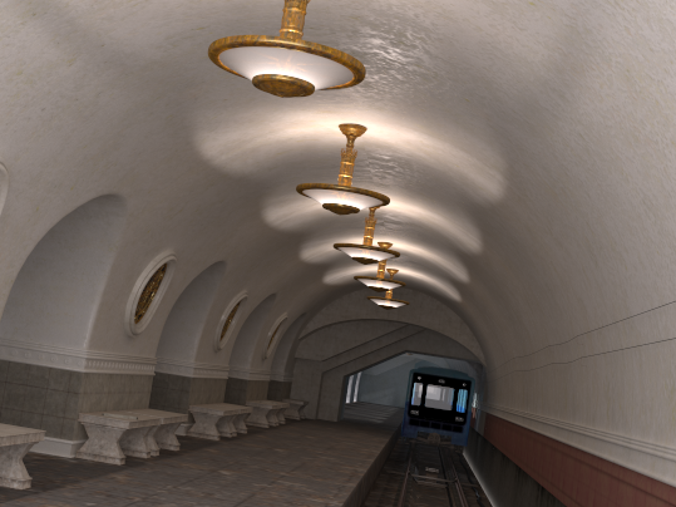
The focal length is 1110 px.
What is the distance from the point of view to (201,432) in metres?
18.4

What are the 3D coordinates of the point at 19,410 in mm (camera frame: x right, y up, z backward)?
(-3647, -1803, -12511)

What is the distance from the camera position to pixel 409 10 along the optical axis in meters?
7.81

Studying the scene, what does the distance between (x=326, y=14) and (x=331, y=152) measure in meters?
5.01

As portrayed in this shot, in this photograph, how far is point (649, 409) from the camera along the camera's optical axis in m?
8.75

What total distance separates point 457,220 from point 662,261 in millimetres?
8105

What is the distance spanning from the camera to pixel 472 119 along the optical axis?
992cm

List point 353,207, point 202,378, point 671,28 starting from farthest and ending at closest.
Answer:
point 202,378 > point 353,207 > point 671,28

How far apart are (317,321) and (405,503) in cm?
957

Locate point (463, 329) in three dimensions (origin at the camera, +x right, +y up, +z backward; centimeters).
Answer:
(341, -208, -3068)

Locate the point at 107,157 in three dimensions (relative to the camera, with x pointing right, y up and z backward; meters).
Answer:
(-2.14, 0.89, -10.19)

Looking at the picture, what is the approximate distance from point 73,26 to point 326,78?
1932 mm

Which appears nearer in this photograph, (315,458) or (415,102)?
(415,102)

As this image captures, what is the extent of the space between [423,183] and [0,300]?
6.21 meters

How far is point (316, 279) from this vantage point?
25.2m

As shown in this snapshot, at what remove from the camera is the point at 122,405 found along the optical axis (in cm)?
1434

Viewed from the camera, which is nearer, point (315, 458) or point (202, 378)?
point (315, 458)

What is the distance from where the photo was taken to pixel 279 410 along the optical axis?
1073 inches

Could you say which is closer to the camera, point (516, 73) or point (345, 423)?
point (516, 73)

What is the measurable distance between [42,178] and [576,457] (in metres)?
6.71

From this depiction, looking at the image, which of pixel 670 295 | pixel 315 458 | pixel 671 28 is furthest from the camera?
pixel 315 458

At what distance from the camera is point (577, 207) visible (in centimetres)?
946

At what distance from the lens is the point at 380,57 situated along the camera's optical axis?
917 cm
